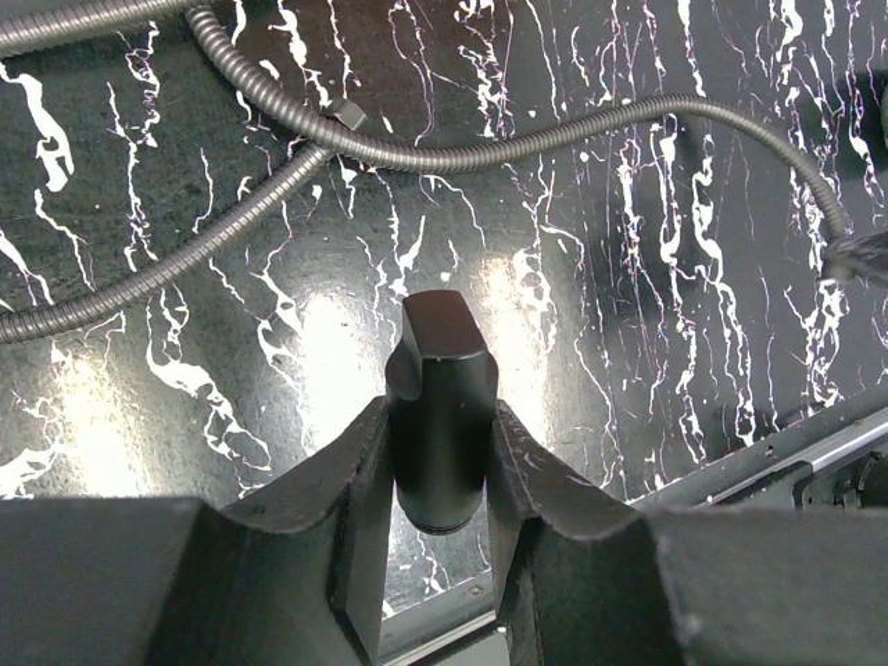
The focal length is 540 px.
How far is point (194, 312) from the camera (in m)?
0.278
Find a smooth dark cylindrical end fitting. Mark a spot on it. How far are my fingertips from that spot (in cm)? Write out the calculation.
Where the fingertips would meet: at (439, 408), depth ≈ 14.9 cm
Smooth dark cylindrical end fitting: at (441, 373), depth ≈ 10.7 cm
Forward = object depth - fingertip depth = 10.7 - 14.9 = -4.2 cm
Right of the fingertips ≈ 0.1 cm
Down from the fingertips ≈ -1.2 cm
Total distance = √(forward² + right² + down²) = √((-4.2)² + 0.1² + (-1.2)²) = 4.4 cm
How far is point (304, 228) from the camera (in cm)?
29.9
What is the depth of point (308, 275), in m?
0.301
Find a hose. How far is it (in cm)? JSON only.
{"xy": [70, 24], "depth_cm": 24.7}
